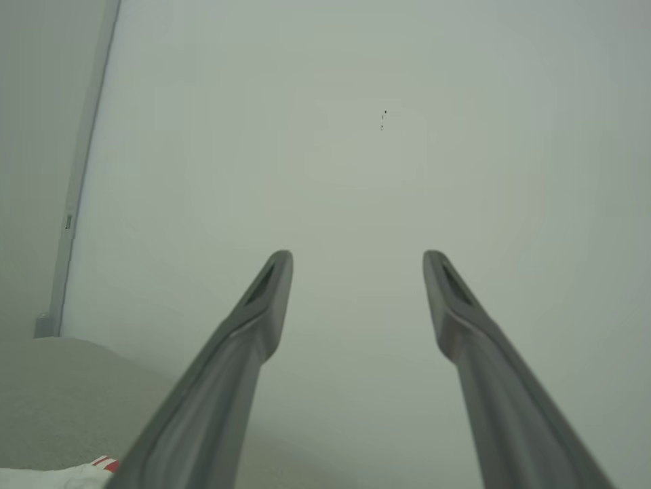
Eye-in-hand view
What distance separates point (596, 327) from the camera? Roughly 0.408 m.
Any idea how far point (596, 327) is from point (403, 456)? Roughly 0.351 m.
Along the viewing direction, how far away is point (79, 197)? Roughly 0.947 m.
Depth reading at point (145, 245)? Roughly 0.815 m.
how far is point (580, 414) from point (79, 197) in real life Roughly 1.209 m.
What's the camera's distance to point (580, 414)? Roughly 0.413 m.
